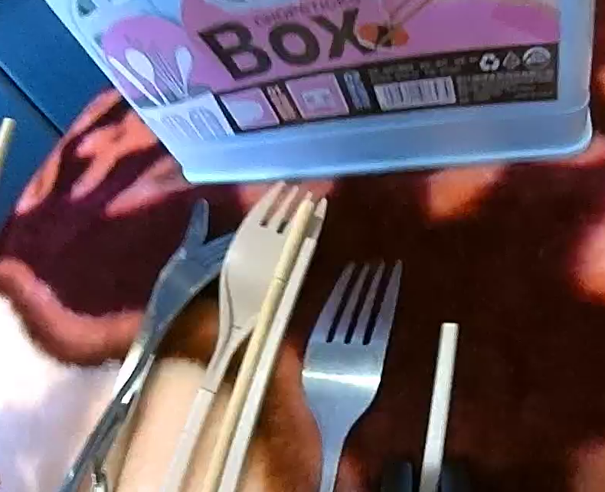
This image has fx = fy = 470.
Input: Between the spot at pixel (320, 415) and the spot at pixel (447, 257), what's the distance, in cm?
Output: 6.2 cm
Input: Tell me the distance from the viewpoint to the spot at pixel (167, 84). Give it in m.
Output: 0.175 m
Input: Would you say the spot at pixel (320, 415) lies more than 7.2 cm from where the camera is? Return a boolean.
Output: True
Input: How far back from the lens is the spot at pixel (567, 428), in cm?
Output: 9.7 cm
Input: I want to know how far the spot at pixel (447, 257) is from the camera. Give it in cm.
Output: 14.1 cm
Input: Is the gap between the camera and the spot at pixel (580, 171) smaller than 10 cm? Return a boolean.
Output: False
